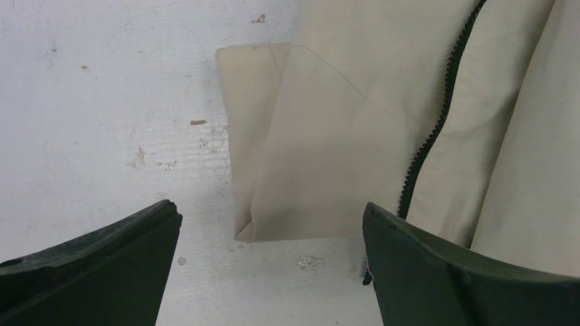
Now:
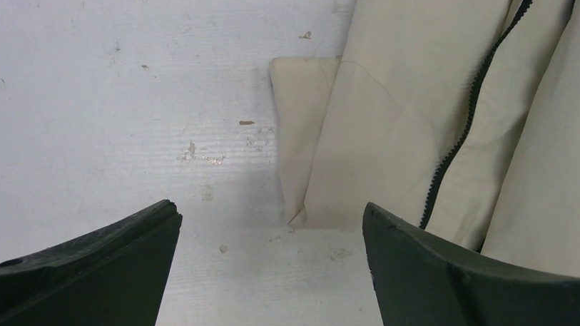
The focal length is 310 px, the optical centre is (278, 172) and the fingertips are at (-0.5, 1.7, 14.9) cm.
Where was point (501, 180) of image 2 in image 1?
[490, 171]
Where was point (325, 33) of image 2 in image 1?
[282, 14]
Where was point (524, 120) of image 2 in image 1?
[515, 99]
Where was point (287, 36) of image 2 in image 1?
[239, 22]
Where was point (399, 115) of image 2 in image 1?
[362, 103]
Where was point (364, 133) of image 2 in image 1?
[319, 127]
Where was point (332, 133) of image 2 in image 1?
[281, 130]
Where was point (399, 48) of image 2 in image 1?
[358, 24]
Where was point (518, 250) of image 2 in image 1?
[510, 251]
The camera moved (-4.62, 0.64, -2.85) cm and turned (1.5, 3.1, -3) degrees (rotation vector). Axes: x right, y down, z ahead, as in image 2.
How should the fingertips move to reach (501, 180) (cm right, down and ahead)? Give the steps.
In image 1: (490, 171)
Lens distortion: small
With the camera's turn undone = (490, 171) rotated by (-1.5, -3.1, 3) degrees = (466, 189)
Shift in x = 466 − 501 = -35 px
Pixels from centre = 466 − 278 = 188 px
Depth = (focal length × move right − pixels from centre × move ahead) / shift = (310 × (-4.62) − 188 × (-2.85)) / (-35) = (-1432.2 − (-535.8)) / (-35) = -896.4 / (-35) = 25.6 cm
Right of the camera ≈ 18.7 cm
Down from the camera ≈ 0.7 cm
Offset = (right, down, depth) − fingertips = (18.7, 0.7, 25.6) − (-0.5, 1.7, 14.9) = (19.2, -1.0, 10.7) cm
Between the fingers? no
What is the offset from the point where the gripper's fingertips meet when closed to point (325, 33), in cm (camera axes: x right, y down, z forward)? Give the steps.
In image 1: (282, 14)
Lens distortion: small
With the camera's turn undone = (282, 14) rotated by (-1.5, -3.1, 3) degrees = (273, 24)
Shift in x = 273 − 325 = -52 px
Pixels from centre = 273 − 278 = -5 px
Depth = (focal length × move right − pixels from centre × move ahead) / shift = (310 × (-4.62) − (-5) × (-2.85)) / (-52) = (-1432.2 − 14.25) / (-52) = -1446.45 / (-52) = 27.8 cm
Right of the camera = (x − centre x) × depth / focal length = (325 − 278) × 27.8 / 310 = 4.2 cm
Down from the camera = (y − centre y) × depth / focal length = (33 − 172) × 27.8 / 310 = -12.5 cm
Offset = (right, down, depth) − fingertips = (4.2, -12.5, 27.8) − (-0.5, 1.7, 14.9) = (4.7, -14.2, 12.9) cm
Between the fingers? no
